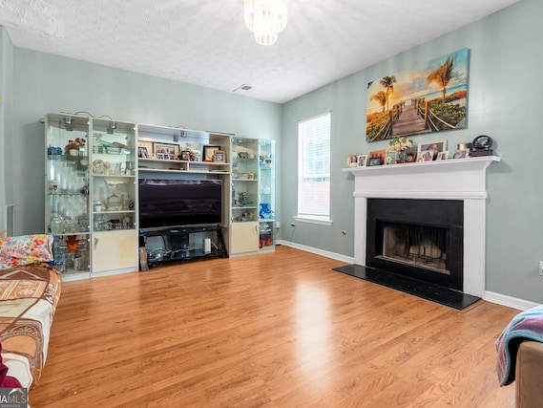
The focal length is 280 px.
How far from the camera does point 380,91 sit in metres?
3.80

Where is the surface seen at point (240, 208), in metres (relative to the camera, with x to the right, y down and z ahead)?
(-0.54, 0.08, 4.99)

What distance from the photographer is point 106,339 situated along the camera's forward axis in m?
2.07

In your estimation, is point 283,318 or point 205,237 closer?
point 283,318

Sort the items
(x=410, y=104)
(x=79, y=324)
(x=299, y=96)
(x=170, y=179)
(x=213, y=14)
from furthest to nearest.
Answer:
(x=299, y=96), (x=170, y=179), (x=410, y=104), (x=213, y=14), (x=79, y=324)

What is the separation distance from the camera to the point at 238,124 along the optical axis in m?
5.18

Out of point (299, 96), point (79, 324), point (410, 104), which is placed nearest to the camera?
point (79, 324)

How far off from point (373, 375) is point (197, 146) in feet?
13.2

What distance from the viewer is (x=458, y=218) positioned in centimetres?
302

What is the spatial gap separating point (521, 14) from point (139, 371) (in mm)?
4296

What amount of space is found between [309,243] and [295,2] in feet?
11.8

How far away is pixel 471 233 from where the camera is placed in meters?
2.90

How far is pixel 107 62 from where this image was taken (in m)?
3.87

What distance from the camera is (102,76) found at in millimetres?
3949

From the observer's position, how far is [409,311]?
259 cm

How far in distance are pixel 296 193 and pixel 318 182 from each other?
23.3 inches

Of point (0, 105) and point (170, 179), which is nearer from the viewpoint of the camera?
point (0, 105)

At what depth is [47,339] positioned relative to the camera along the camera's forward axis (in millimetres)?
1670

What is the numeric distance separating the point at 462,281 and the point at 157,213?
3.96m

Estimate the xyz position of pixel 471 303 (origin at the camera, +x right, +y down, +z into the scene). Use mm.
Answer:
(1944, 963, 2708)

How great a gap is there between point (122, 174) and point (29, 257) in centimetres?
163

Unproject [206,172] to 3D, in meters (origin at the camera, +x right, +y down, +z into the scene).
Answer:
(-1.03, -0.50, 4.46)
